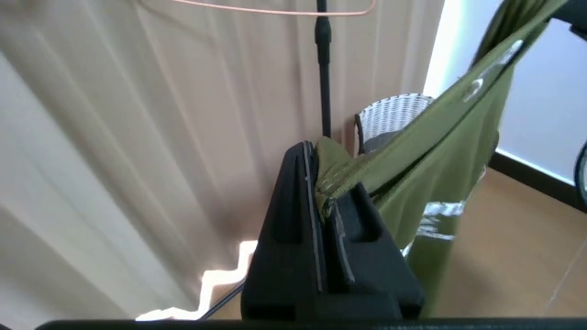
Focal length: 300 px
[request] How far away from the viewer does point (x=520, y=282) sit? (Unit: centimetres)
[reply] 101.9 centimetres.
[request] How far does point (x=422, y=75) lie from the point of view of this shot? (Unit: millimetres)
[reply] 1338 millimetres.
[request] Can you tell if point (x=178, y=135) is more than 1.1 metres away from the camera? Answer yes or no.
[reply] No.
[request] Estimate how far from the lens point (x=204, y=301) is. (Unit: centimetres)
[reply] 104.9 centimetres.
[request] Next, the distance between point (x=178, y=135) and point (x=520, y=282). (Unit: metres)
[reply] 1.199 metres.
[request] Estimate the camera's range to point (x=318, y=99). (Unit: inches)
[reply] 38.4 inches.
